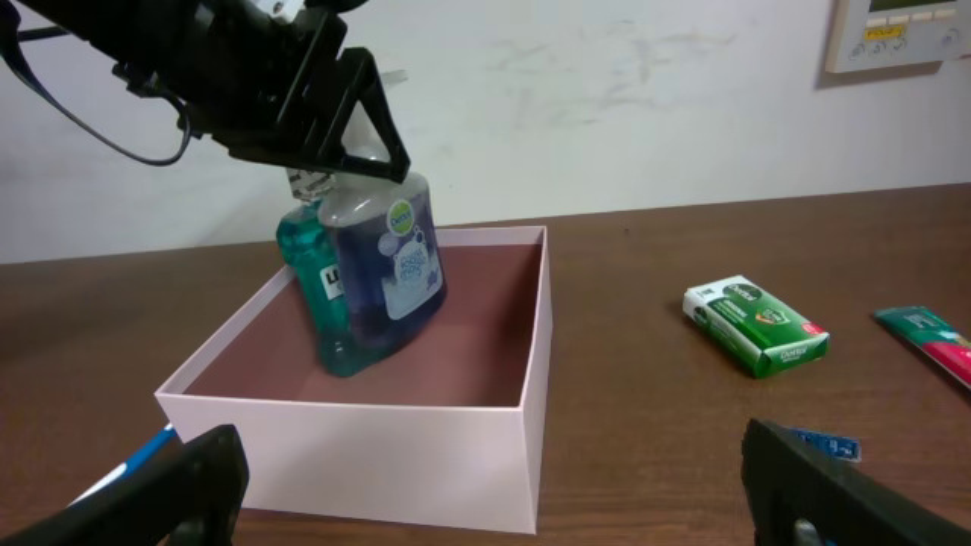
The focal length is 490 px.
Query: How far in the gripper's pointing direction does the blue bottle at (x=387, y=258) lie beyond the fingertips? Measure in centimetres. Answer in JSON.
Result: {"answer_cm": 21.7}
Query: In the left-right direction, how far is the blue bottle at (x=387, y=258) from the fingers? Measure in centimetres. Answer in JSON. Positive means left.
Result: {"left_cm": 6.1}
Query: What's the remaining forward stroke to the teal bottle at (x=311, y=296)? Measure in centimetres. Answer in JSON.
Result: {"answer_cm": 24.6}
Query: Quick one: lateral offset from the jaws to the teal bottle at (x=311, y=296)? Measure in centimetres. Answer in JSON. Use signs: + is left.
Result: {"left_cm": 12.5}
